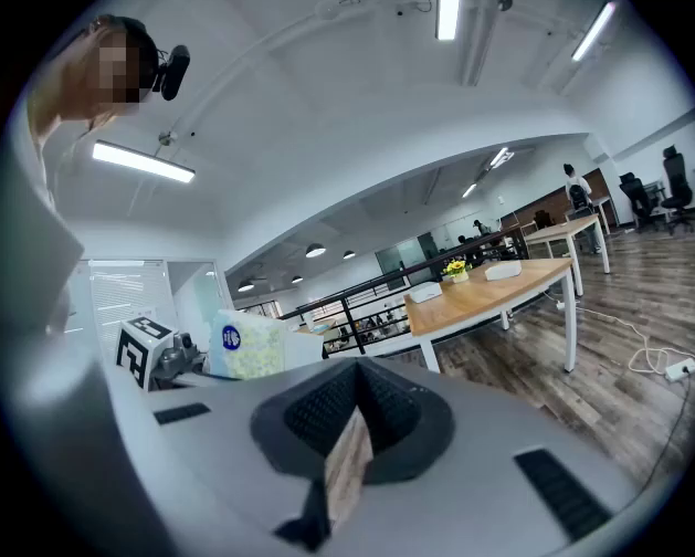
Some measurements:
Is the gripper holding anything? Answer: Nothing that can be seen
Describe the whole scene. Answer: This is a wide, fisheye view of a bright indoor space with white walls, strip lights and a wood-look floor. Wooden-topped tables with white legs stand beside a dark railing, and office chairs are on the right. A person leans in at the upper left, with others in the background.
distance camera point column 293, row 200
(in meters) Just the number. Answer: 2.27
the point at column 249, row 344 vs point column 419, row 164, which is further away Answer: point column 419, row 164
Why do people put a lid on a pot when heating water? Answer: A lid keeps the heat in, so the water boils sooner.
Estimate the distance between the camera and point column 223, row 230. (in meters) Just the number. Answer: 2.78
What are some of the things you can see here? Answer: Tables, office chairs, yellow flowers, a railing, ceiling lights, a power strip, people
